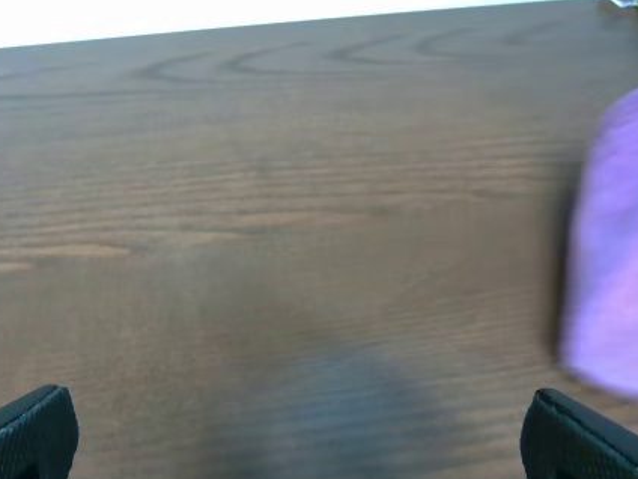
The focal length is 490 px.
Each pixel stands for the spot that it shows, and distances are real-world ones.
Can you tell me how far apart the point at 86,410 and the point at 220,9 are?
47.7 centimetres

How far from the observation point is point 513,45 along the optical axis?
540 mm

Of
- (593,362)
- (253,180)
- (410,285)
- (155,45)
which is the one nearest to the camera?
(593,362)

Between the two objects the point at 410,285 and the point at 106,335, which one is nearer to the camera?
the point at 106,335

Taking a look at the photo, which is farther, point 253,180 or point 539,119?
point 539,119

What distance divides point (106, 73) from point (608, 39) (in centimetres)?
54.2

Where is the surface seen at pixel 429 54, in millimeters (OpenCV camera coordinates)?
(115, -194, 519)

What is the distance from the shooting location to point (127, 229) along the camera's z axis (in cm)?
32.3

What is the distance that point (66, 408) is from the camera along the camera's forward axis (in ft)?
0.299

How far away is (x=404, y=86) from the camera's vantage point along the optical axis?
1.543 ft

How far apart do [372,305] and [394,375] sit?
46 millimetres

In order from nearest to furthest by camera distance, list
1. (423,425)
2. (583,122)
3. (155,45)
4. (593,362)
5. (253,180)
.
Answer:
(423,425) < (593,362) < (253,180) < (583,122) < (155,45)

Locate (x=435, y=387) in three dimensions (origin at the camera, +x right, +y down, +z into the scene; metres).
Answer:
(0.058, 0.075, 0.249)

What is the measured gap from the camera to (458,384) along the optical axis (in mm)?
251

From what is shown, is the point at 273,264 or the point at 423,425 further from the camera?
the point at 273,264

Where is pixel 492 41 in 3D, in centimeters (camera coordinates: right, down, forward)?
(19.1, -21.8, 54.6)

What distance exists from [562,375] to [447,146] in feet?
0.672

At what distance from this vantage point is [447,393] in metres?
0.247

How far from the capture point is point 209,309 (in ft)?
0.915

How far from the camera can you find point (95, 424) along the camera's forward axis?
0.229 m

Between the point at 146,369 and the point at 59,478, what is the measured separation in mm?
169

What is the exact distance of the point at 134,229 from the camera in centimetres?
32.3

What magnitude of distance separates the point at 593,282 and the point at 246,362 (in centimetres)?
20.1
